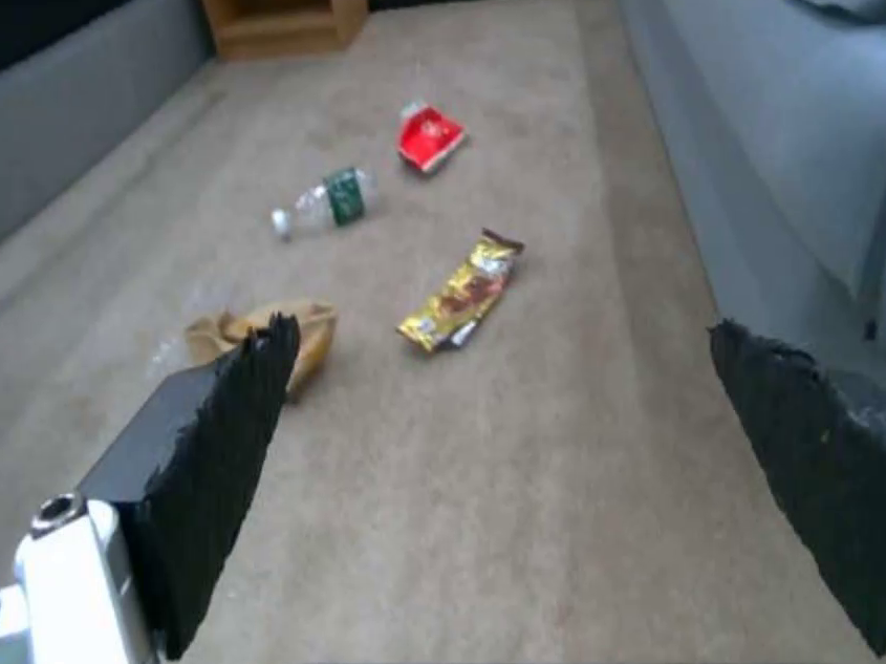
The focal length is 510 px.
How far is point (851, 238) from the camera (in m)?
0.345
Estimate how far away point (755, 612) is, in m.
0.422
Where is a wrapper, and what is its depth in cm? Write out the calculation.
Pixel: (462, 292)
Edges: (419, 347), (515, 240)
Span in pixels = √((515 - 419)² + (347 - 240)²) = 144 px
Physical span ≈ 20.0 cm
Distance = focal length · physical span / span in pixels = 510 · 20.0 / 144 = 70.8 cm
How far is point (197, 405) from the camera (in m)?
0.082
